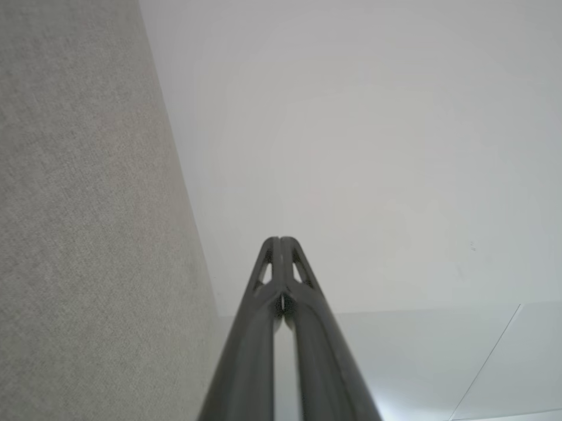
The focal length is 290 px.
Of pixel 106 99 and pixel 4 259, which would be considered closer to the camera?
pixel 4 259

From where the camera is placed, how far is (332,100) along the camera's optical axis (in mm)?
516

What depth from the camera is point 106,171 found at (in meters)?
0.233

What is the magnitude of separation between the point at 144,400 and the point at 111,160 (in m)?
0.227

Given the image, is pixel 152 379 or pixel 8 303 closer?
pixel 8 303

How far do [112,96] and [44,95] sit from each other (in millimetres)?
76

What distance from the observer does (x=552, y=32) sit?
0.432 meters

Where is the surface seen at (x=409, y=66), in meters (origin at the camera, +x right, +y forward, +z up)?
(0.215, 0.471, 0.242)

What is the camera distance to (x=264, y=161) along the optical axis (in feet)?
1.909

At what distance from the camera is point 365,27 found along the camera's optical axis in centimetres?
44.7

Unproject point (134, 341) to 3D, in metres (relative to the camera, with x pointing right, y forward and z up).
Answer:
(-0.132, 0.260, -0.118)

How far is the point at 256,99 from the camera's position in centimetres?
52.2

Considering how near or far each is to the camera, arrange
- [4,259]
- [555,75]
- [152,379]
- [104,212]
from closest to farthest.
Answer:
[4,259] → [104,212] → [152,379] → [555,75]

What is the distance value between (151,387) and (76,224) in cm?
18.9

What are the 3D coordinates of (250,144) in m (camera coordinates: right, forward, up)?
(-0.060, 0.566, 0.130)

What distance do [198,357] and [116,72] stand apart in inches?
15.06

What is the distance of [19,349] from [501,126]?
0.701 meters

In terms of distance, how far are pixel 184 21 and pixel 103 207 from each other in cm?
38.6

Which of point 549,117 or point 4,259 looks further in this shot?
point 549,117

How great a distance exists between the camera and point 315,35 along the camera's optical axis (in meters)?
0.462

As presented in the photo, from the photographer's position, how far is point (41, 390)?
0.548 feet

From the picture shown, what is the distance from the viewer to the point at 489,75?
18.61 inches

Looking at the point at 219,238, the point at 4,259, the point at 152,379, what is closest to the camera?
the point at 4,259
